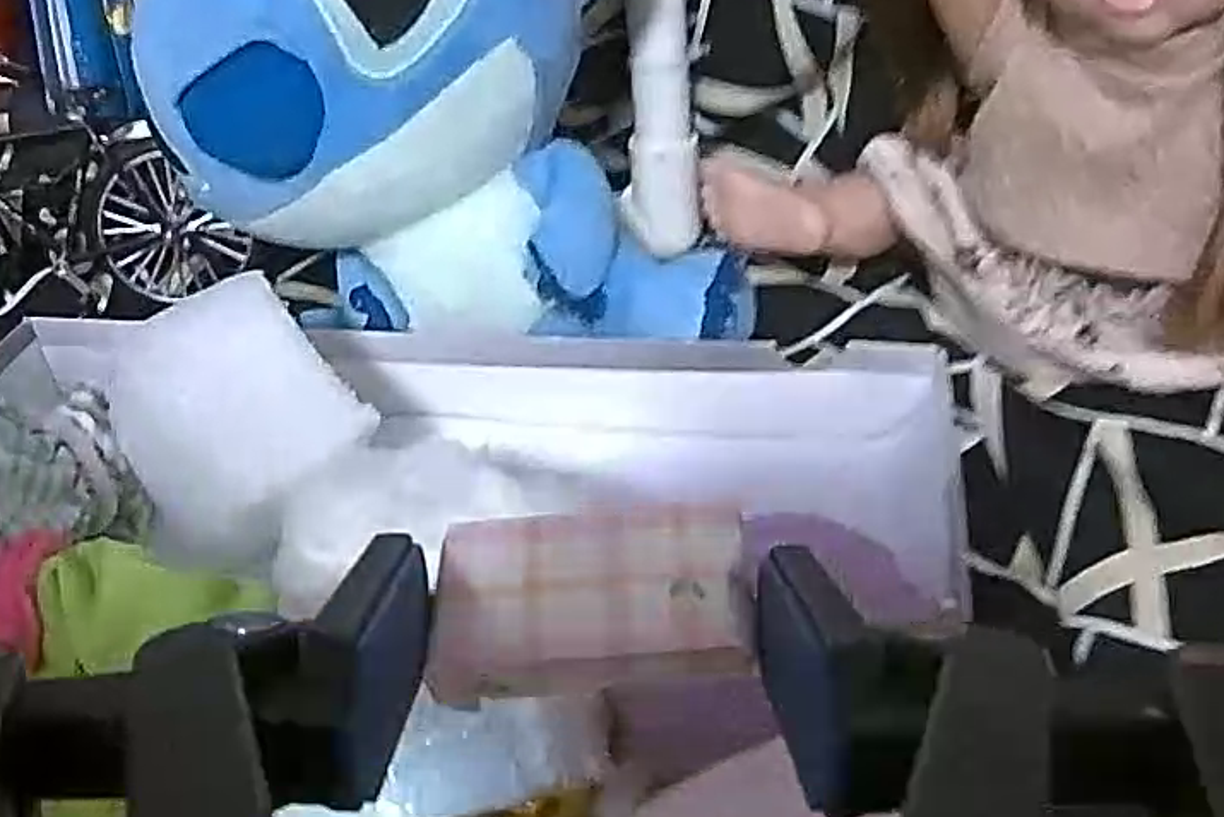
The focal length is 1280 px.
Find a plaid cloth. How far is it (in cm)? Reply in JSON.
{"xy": [552, 603], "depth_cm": 15.1}
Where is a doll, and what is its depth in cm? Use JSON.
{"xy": [1151, 0], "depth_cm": 31.3}
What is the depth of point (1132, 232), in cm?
36.0
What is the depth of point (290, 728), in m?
0.098
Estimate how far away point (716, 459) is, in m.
0.355
